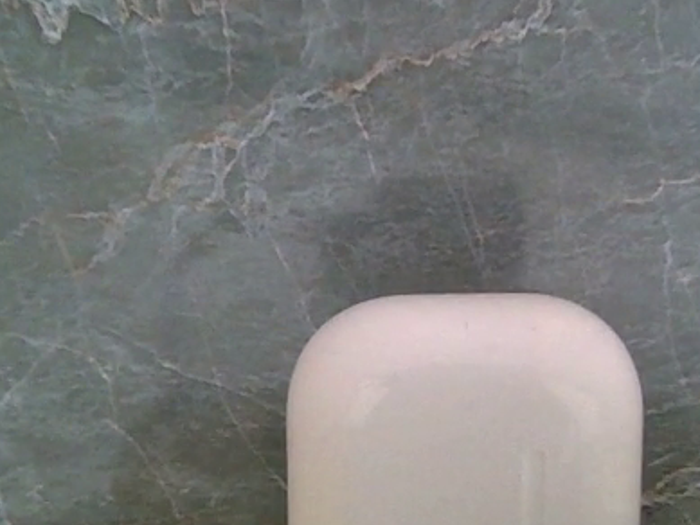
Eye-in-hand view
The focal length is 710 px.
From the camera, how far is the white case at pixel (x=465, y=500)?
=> Approximately 0.076 m.
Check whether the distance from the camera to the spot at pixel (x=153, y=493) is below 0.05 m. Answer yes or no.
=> No.
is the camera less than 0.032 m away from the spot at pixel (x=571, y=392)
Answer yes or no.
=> No.
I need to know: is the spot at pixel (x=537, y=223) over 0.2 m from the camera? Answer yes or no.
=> No.
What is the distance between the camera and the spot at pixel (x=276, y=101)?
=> Approximately 0.102 m.
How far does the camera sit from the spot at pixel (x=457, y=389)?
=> Approximately 0.078 m.
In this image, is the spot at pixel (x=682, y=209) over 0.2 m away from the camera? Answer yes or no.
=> No.
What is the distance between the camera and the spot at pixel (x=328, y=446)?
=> Approximately 0.081 m.
